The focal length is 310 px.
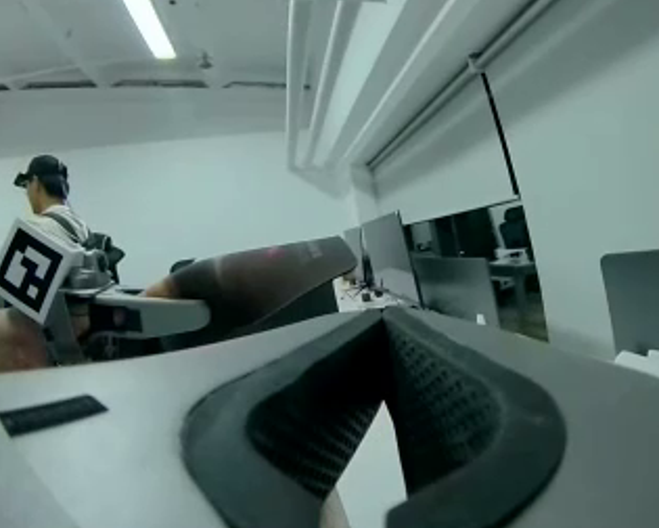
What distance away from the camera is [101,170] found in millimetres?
3245

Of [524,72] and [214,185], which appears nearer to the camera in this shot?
[524,72]

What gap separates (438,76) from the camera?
1.18 meters

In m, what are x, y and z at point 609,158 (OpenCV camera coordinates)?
(0.760, -0.233, 0.621)

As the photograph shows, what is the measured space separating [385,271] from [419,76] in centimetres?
92.2

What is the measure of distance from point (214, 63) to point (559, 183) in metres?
3.78

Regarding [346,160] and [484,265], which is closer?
[484,265]

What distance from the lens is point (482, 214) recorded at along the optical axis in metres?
1.32

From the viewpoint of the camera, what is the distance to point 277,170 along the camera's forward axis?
3.52 meters

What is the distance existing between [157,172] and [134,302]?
369.0 centimetres

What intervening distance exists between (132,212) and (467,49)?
360.2 centimetres

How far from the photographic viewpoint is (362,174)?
2.79 meters

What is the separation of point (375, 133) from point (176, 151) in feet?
8.39

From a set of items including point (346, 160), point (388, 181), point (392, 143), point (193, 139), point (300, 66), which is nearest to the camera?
point (300, 66)

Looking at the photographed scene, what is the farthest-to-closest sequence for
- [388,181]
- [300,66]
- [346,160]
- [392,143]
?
[346,160]
[388,181]
[392,143]
[300,66]

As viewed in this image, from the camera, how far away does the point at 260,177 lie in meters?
3.50

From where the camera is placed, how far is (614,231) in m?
0.68

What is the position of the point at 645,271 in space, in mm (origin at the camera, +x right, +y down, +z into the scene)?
(548, 61, 414)

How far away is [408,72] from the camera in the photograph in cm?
124.1

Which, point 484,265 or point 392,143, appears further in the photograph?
point 392,143

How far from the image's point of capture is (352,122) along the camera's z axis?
7.208 feet

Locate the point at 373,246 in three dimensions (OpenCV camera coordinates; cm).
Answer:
(22.0, -8.5, 161.0)

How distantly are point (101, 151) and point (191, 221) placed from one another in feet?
4.66
